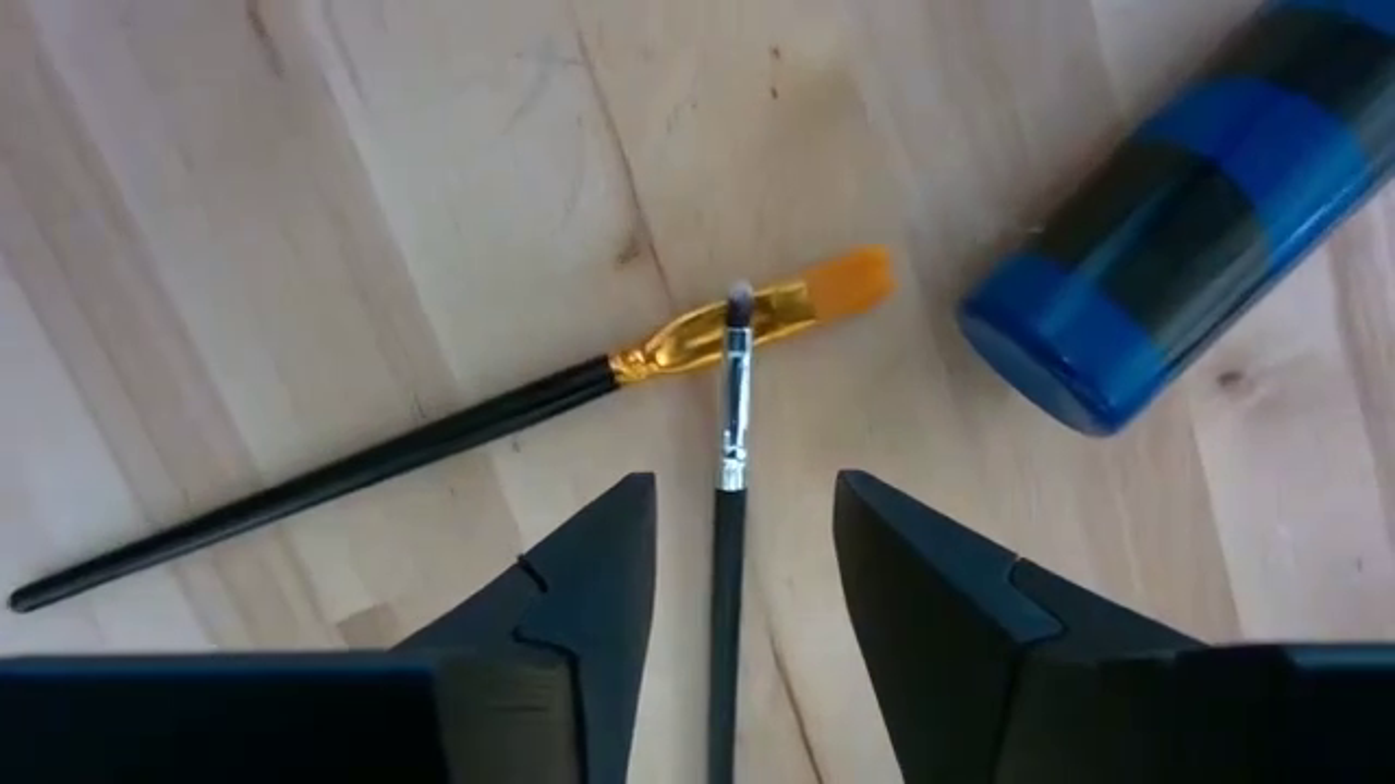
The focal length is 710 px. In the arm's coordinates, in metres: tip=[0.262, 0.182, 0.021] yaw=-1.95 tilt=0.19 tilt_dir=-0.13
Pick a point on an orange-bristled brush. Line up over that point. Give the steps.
Orange-bristled brush: pixel (437, 445)
Where the gripper would land: (756, 458)
Error right in the picture ~ -0.061 m
Error up in the picture ~ 0.002 m
Picture right, in the arm's axes = (cos(yaw), sin(yaw)) = (cos(-1.95), sin(-1.95)) = (-0.370, -0.929)
Picture up, in the arm's axes = (-sin(yaw), cos(yaw)) = (0.929, -0.370)
Move = error right * picture right + error up * picture up = -0.061 * (-0.370, -0.929) + 0.002 * (0.929, -0.370) = (0.024, 0.056) m
Target = tip + move = (0.262, 0.182) + (0.024, 0.056) = (0.286, 0.238) m
Length of the move = sqrt(0.024**2 + 0.056**2) = 0.061 m
Lined up already (within 0.02 m)? 0.061 >= 0.02, so no
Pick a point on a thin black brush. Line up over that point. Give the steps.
Thin black brush: pixel (731, 436)
Where the gripper would land: (756, 458)
Error right in the picture ~ -0.005 m
Error up in the picture ~ 0.004 m
Picture right, in the arm's axes = (cos(yaw), sin(yaw)) = (cos(-1.95), sin(-1.95)) = (-0.370, -0.929)
Picture up, in the arm's axes = (-sin(yaw), cos(yaw)) = (0.929, -0.370)
Move = error right * picture right + error up * picture up = -0.005 * (-0.370, -0.929) + 0.004 * (0.929, -0.370) = (0.006, 0.003) m
Target = tip + move = (0.262, 0.182) + (0.006, 0.003) = (0.268, 0.185) m
Length of the move = sqrt(0.006**2 + 0.003**2) = 0.007 m
Lined up already (within 0.02 m)? 0.007 < 0.02, so yes
